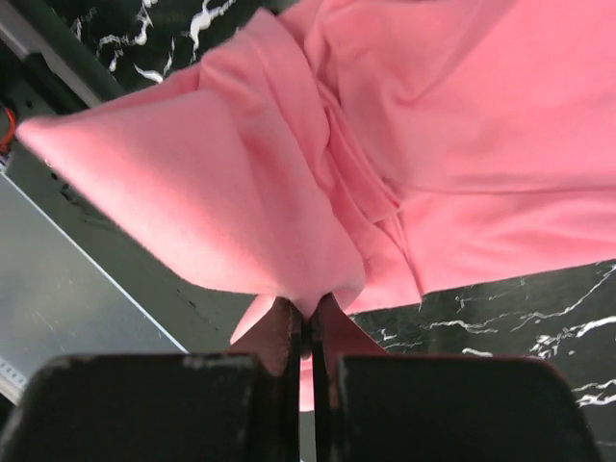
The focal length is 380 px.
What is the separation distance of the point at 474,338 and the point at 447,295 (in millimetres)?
40

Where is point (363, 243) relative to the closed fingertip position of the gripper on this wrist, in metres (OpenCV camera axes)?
(0.032, -0.015, 0.076)

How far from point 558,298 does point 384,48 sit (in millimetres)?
179

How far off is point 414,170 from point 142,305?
0.937ft

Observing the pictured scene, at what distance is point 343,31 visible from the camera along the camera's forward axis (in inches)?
7.19

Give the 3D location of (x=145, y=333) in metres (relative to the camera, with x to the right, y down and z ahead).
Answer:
(-0.170, 0.101, 0.383)

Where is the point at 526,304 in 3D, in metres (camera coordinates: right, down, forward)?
(0.136, 0.044, 0.236)

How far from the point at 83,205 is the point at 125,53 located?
0.141 metres

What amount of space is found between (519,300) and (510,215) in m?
0.067

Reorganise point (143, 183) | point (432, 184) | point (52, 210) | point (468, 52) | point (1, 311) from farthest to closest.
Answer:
point (1, 311) → point (52, 210) → point (432, 184) → point (468, 52) → point (143, 183)

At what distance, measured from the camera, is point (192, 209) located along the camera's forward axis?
103 mm

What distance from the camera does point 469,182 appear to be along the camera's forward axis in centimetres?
20.1

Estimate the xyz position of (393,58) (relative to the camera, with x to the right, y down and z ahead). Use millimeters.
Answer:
(40, -87, 183)

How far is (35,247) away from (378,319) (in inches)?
13.62

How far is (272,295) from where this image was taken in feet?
0.383

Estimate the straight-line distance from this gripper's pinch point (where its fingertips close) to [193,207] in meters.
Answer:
0.061

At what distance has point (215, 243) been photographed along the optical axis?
106 millimetres

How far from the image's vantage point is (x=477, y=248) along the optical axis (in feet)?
0.707

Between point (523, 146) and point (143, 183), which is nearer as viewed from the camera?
point (143, 183)

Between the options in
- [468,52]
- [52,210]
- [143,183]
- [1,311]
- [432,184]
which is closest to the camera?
[143,183]

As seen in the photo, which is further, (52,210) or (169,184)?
(52,210)

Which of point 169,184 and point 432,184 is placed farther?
point 432,184

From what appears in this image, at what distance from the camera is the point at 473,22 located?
0.554ft

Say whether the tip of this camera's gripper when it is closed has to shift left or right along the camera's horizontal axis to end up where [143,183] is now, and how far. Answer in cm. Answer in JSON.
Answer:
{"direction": "left", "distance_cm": 4.2}

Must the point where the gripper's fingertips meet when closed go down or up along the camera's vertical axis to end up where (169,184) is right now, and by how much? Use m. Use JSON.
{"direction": "up", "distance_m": 0.033}

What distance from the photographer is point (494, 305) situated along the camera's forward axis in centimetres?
24.3

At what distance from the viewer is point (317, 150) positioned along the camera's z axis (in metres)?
0.199
